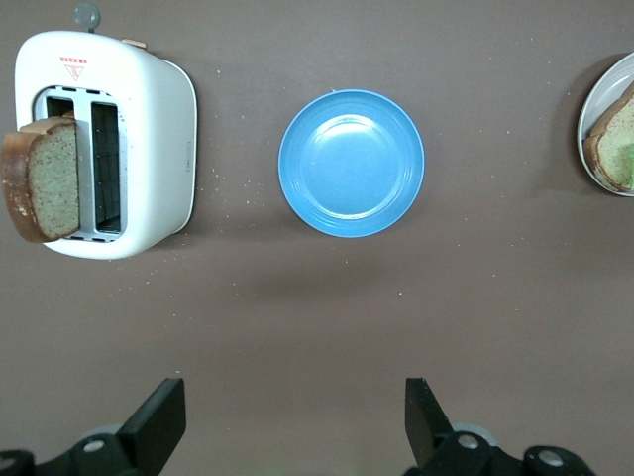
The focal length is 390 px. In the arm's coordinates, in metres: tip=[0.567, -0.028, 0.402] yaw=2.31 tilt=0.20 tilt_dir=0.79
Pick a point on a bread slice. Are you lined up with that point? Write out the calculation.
Bread slice: pixel (41, 187)
Where the gripper would land: (309, 206)
Error right in the picture ~ -0.225 m
Error up in the picture ~ 0.063 m
Picture right, in the arm's axes = (cos(yaw), sin(yaw)) = (cos(2.31), sin(2.31)) = (-0.674, 0.739)
Picture up, in the arm's axes = (-sin(yaw), cos(yaw)) = (-0.739, -0.674)
Move = error right * picture right + error up * picture up = -0.225 * (-0.674, 0.739) + 0.063 * (-0.739, -0.674) = (0.105, -0.209) m
Target = tip + move = (0.567, -0.028) + (0.105, -0.209) = (0.672, -0.237) m
Distance to move = sqrt(0.105**2 + (-0.209)**2) = 0.234 m
Lined up (within 0.02 m)? 0.234 >= 0.02, so no
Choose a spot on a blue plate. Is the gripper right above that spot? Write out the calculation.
Blue plate: pixel (351, 151)
Where the gripper would land: (309, 206)
Error right in the picture ~ 0.061 m
Error up in the picture ~ 0.074 m
Picture right, in the arm's axes = (cos(yaw), sin(yaw)) = (cos(2.31), sin(2.31)) = (-0.674, 0.739)
Picture up, in the arm's axes = (-sin(yaw), cos(yaw)) = (-0.739, -0.674)
Move = error right * picture right + error up * picture up = 0.061 * (-0.674, 0.739) + 0.074 * (-0.739, -0.674) = (-0.096, -0.005) m
Target = tip + move = (0.567, -0.028) + (-0.096, -0.005) = (0.471, -0.033) m
Distance to move = sqrt((-0.096)**2 + (-0.005)**2) = 0.096 m
Lined up (within 0.02 m)? 0.096 >= 0.02, so no
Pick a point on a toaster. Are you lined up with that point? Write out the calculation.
Toaster: pixel (131, 99)
Where the gripper would land: (309, 206)
Error right in the picture ~ -0.163 m
Error up in the picture ~ 0.137 m
Picture right, in the arm's axes = (cos(yaw), sin(yaw)) = (cos(2.31), sin(2.31)) = (-0.674, 0.739)
Picture up, in the arm's axes = (-sin(yaw), cos(yaw)) = (-0.739, -0.674)
Move = error right * picture right + error up * picture up = -0.163 * (-0.674, 0.739) + 0.137 * (-0.739, -0.674) = (0.009, -0.213) m
Target = tip + move = (0.567, -0.028) + (0.009, -0.213) = (0.576, -0.241) m
Distance to move = sqrt(0.009**2 + (-0.213)**2) = 0.213 m
Lined up (within 0.02 m)? 0.213 >= 0.02, so no
